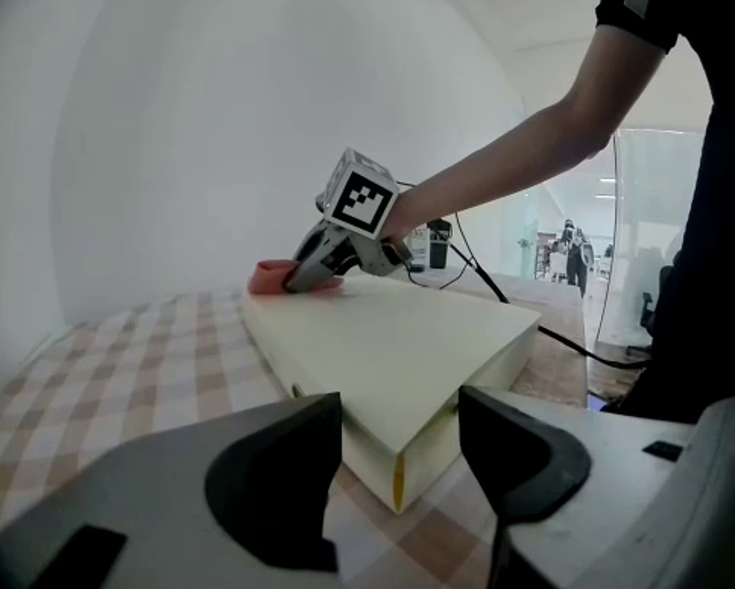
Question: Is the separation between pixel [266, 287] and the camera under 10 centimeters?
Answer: No

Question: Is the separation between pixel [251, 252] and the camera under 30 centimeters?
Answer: No

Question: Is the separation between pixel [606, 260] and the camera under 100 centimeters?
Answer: No

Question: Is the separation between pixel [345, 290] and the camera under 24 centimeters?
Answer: No

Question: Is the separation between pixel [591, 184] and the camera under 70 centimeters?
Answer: No

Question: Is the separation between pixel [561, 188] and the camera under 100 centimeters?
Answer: No

